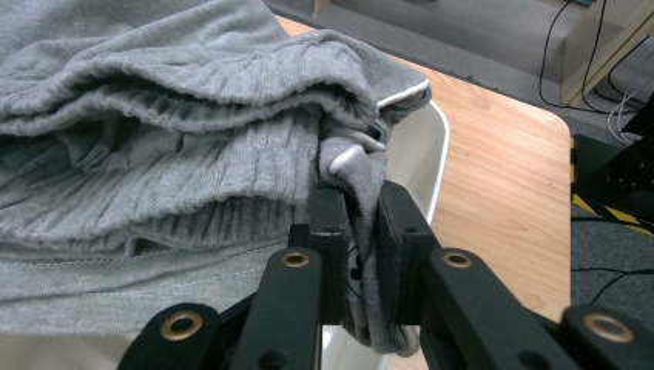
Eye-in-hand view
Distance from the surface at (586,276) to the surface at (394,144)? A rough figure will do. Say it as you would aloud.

One hundred three centimetres

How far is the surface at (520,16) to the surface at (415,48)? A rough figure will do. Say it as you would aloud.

Seventy-two centimetres

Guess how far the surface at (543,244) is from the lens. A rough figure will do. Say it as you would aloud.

Twenty-nine centimetres

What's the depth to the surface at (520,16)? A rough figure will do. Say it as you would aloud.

One hundred seventy-three centimetres

